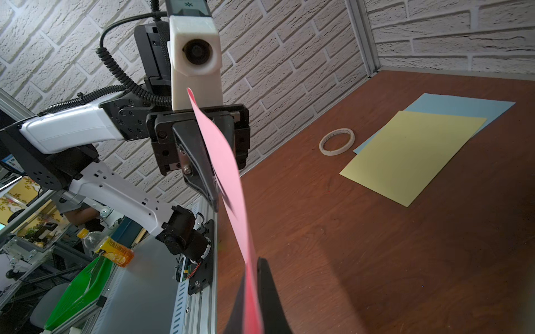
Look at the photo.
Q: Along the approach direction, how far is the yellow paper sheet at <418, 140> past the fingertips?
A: ~0.287 m
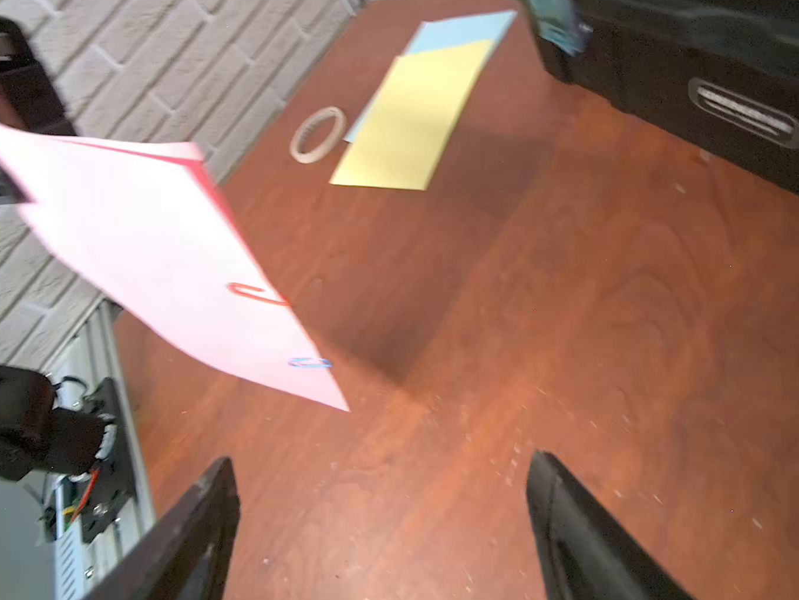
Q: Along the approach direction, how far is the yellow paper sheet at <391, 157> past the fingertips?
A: ~0.371 m
